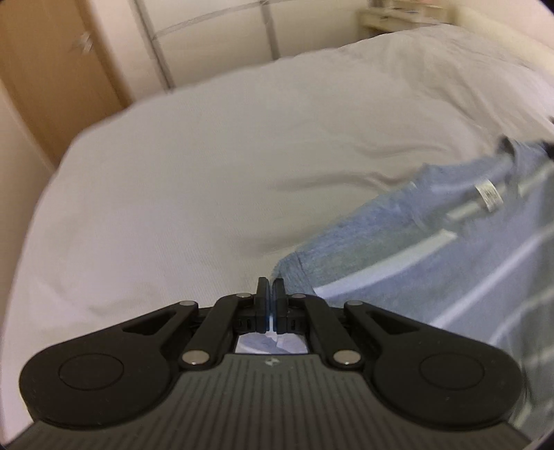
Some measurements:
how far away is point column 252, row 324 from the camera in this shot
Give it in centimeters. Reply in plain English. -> From the viewpoint of this photo, point column 252, row 324 is 9.7 cm away.
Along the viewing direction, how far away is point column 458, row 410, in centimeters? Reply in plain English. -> In this image, the depth of point column 458, row 410 is roughly 3.3 cm.
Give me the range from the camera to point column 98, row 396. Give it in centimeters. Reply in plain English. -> Measured from the camera, point column 98, row 396 is 3.7 cm away.
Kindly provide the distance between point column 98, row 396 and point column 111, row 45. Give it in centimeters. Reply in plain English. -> The distance from point column 98, row 396 to point column 111, row 45 is 175.3 cm.
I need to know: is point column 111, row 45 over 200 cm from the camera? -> Nope.
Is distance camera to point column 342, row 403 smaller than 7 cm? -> Yep.
